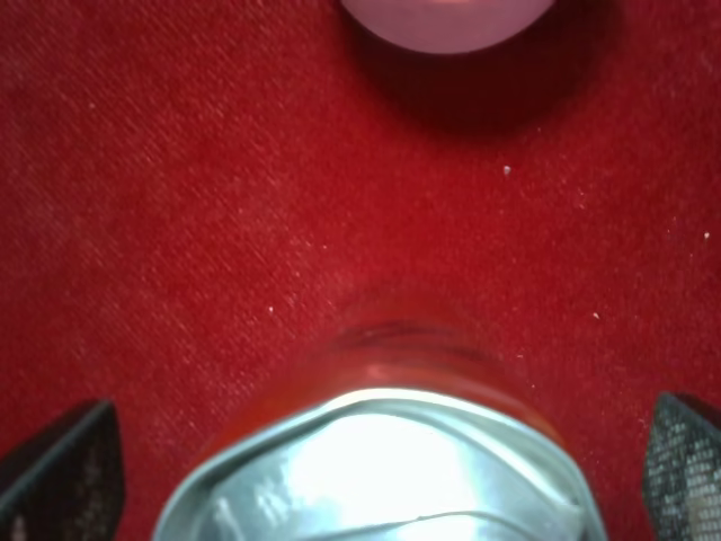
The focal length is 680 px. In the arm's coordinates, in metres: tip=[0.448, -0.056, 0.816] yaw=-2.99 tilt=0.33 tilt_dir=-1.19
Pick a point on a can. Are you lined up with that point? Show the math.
Can: at (399, 436)
Spot straight below the gripper: (395, 348)
Offset right in the image: about 0.004 m
Offset up in the image: about 0.017 m (measured parallel to the ground, though from here the point appears below the landing spot)
Image right, in the arm's axes = (cos(yaw), sin(yaw)) = (cos(-2.99), sin(-2.99)) = (-0.989, -0.151)
Image up, in the arm's axes = (-sin(yaw), cos(yaw)) = (0.151, -0.989)
Move = offset right * image right + offset up * image up = 0.004 * (-0.989, -0.151) + 0.017 * (0.151, -0.989) = (-0.001, -0.017) m
Target = tip + move = (0.448, -0.056) + (-0.001, -0.017) = (0.447, -0.073) m
Distance to move = sqrt((-0.001)^2 + (-0.017)^2) = 0.017 m
Lined up (within 0.02 m)? 0.017 < 0.02, so yes
